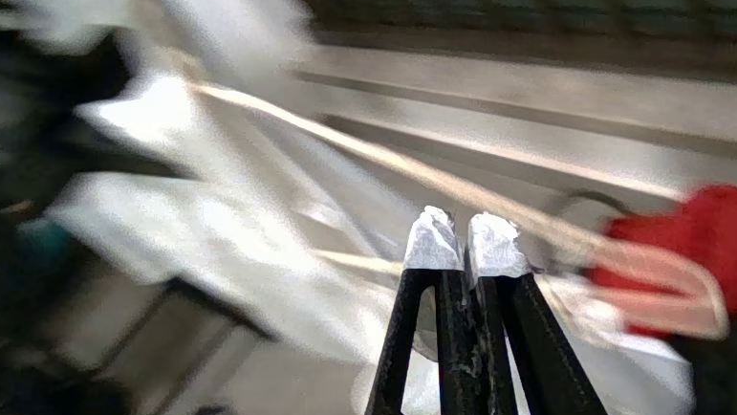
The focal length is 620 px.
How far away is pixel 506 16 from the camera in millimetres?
1119

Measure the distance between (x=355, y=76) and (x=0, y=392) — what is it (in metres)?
1.10

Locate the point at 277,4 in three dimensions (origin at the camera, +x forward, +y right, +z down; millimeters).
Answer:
(1673, -234, -526)

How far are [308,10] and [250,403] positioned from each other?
3.287ft

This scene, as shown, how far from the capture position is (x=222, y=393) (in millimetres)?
1569

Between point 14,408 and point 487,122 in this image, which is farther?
point 487,122

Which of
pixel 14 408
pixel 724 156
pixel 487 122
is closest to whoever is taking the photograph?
pixel 14 408

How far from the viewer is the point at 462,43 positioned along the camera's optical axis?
125.8 cm

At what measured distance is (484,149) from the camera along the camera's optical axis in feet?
4.64

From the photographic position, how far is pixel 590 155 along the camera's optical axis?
44.75 inches

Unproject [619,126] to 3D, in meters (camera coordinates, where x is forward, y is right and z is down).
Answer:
(0.954, 0.393, -0.126)

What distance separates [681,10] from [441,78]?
0.54m

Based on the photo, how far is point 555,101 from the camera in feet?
3.48

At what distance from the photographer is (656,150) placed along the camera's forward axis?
979mm

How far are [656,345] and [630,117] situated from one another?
1.441ft

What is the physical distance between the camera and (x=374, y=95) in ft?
5.35

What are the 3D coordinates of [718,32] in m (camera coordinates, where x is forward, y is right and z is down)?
(0.824, 0.473, -0.238)

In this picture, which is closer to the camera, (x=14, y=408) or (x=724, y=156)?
(x=14, y=408)

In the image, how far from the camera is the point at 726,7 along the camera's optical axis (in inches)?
31.89

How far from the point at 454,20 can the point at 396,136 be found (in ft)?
1.69

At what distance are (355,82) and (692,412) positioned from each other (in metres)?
1.15

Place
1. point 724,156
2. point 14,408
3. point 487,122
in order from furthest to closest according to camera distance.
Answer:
point 487,122 > point 724,156 > point 14,408
